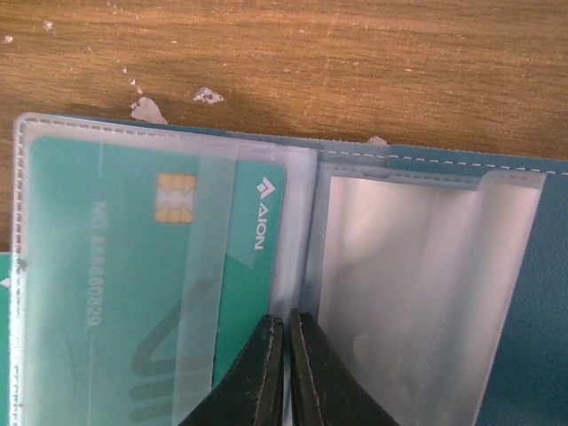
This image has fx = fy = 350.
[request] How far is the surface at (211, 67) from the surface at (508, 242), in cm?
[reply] 8.8
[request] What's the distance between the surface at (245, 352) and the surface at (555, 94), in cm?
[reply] 9.2
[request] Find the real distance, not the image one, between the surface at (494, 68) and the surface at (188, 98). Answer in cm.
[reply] 8.0
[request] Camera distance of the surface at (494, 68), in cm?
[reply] 8.3
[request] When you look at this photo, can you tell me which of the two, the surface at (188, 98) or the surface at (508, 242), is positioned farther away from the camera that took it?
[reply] surface at (188, 98)
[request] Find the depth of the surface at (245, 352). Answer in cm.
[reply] 7.1
